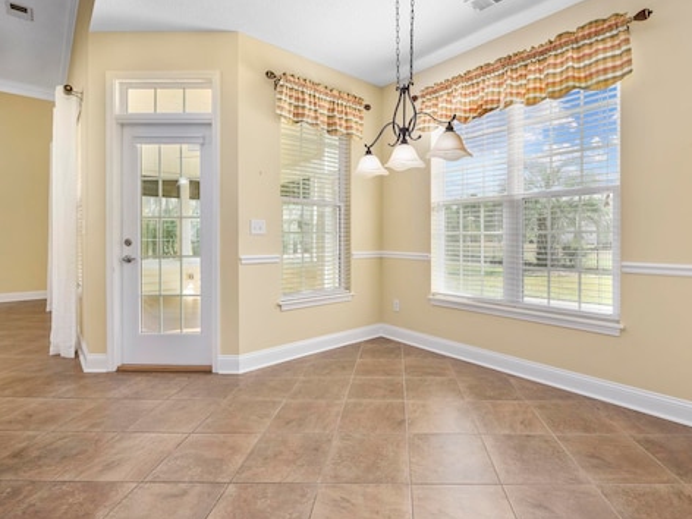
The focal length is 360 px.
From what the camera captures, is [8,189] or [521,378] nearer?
[521,378]

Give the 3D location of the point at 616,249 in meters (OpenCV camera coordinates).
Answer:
(1.81, -0.06, 2.19)

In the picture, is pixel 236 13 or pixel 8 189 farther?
pixel 8 189

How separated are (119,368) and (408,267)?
2.66m

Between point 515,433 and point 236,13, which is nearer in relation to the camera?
point 515,433

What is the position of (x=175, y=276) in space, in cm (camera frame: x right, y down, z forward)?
(-138, 13, 320)

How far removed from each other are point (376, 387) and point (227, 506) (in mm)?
1312

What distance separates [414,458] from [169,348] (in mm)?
2283

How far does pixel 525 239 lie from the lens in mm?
2719

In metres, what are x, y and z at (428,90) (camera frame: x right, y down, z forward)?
(0.80, -1.60, 3.22)

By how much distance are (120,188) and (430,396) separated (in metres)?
2.93

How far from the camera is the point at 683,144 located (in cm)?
185

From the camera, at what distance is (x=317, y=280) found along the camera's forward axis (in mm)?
3681

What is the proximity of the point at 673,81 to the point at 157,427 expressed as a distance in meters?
3.66

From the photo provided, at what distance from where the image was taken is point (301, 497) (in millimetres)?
1624

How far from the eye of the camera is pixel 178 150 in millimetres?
3124

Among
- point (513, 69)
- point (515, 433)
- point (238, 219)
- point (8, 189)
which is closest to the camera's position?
point (515, 433)

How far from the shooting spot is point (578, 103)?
2306 mm

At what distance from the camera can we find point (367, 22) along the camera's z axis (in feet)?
8.95

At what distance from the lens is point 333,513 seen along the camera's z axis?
1.52 metres

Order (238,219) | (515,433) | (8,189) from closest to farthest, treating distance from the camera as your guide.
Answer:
(515,433), (238,219), (8,189)

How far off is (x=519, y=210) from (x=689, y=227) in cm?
108

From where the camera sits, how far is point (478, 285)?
310 centimetres
